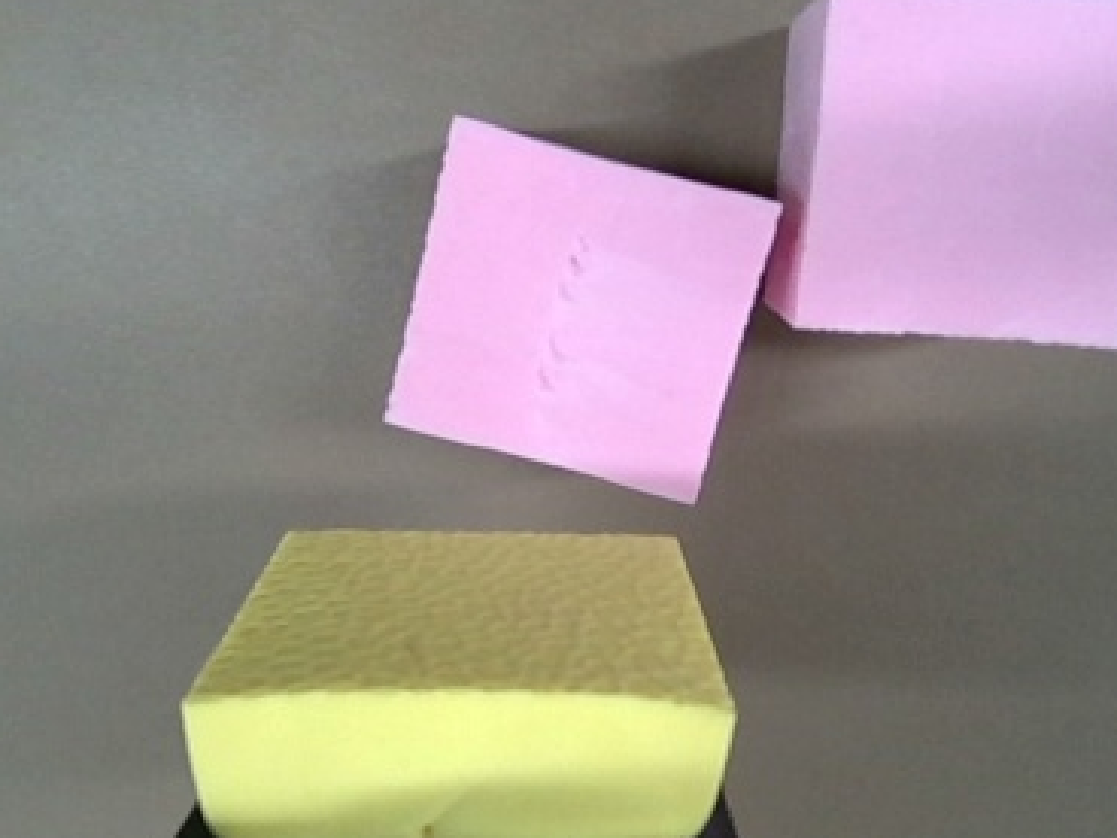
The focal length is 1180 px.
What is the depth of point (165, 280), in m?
0.291
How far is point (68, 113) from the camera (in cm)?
28.5
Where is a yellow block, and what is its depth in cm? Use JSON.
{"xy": [459, 739], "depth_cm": 12.9}
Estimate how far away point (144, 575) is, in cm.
30.8
